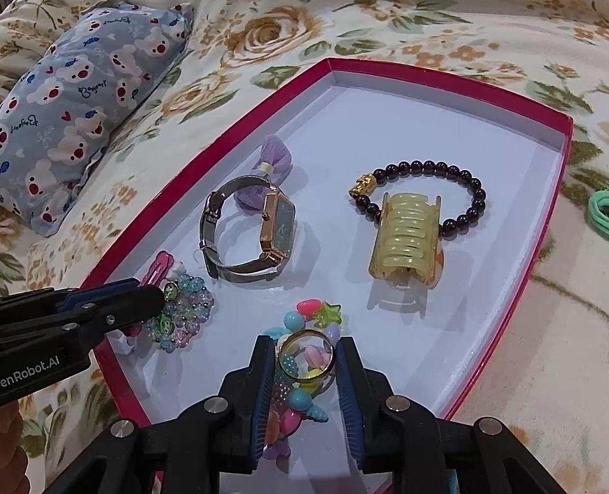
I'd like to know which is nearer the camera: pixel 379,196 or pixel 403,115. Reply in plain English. Of pixel 379,196 and pixel 403,115, the shallower in depth is pixel 379,196.
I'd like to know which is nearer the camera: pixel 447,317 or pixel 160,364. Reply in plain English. Of pixel 447,317 and pixel 160,364, the shallower in depth is pixel 447,317.
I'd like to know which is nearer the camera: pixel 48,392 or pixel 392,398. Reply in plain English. Of pixel 48,392 and pixel 392,398, the shallower in depth is pixel 392,398.
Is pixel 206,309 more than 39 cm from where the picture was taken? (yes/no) no
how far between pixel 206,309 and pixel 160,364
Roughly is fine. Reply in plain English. The distance separating pixel 206,309 and pixel 160,364 is roughly 4 cm.
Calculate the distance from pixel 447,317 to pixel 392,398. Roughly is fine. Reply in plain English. Measured in 3D, the distance from pixel 447,317 to pixel 392,398 is 6 cm.
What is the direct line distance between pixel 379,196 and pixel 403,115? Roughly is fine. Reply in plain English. A string stretched from pixel 379,196 to pixel 403,115 would measure 8 cm.
